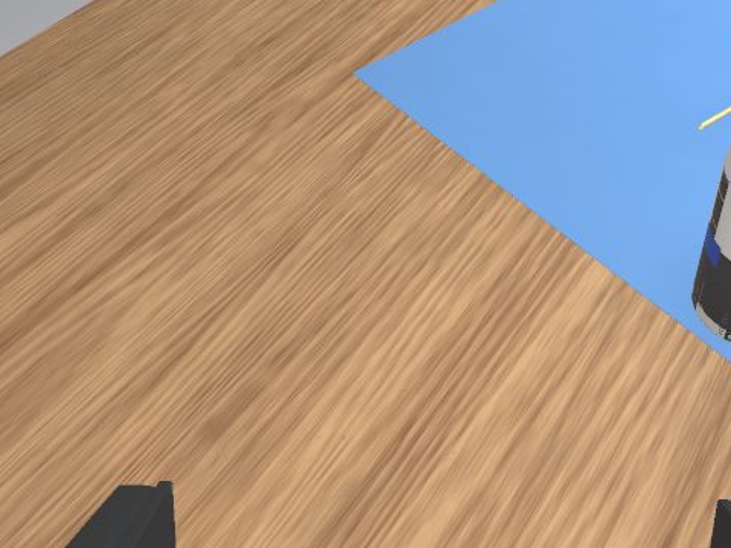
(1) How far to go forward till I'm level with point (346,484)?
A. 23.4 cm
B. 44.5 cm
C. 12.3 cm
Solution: A
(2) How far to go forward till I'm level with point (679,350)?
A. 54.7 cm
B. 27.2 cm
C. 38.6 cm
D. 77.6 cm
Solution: B
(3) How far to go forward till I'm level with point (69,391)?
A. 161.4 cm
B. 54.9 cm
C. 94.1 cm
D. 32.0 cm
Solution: D
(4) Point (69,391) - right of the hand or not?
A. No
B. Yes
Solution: A
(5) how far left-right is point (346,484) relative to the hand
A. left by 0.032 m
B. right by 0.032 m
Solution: A
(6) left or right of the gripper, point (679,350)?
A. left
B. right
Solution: B
